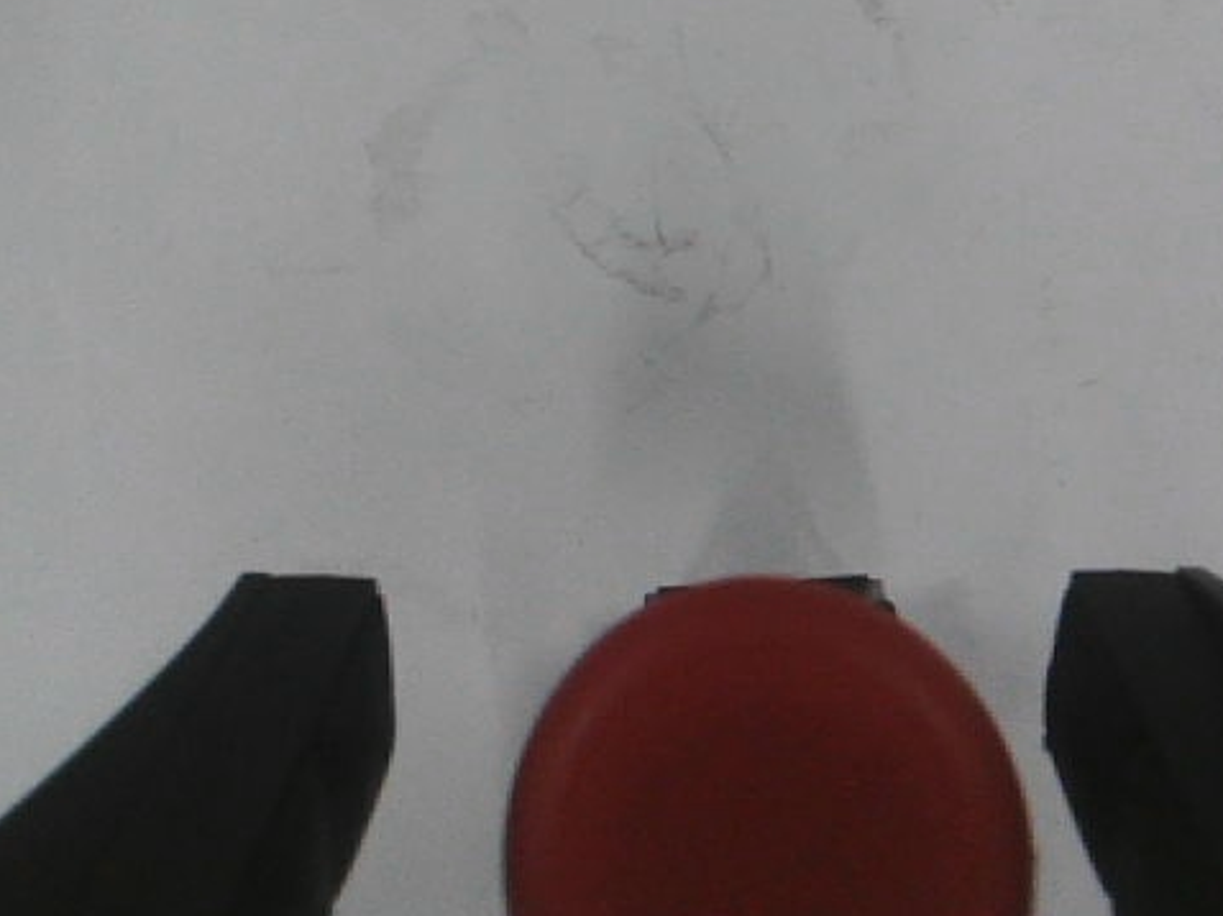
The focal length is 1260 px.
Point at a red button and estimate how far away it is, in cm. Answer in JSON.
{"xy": [766, 789], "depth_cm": 10.0}
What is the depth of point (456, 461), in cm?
17.9
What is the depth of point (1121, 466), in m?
0.181
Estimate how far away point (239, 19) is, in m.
0.188
